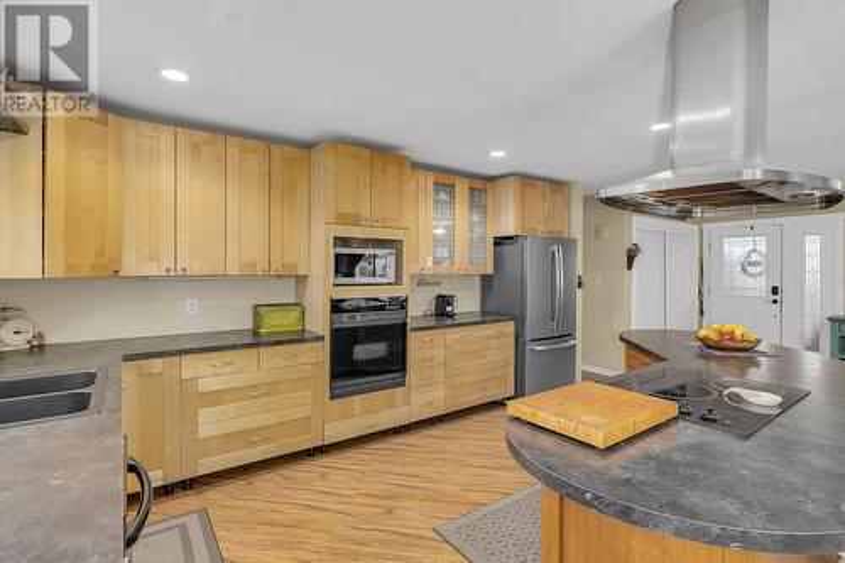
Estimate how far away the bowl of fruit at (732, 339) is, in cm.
249.4
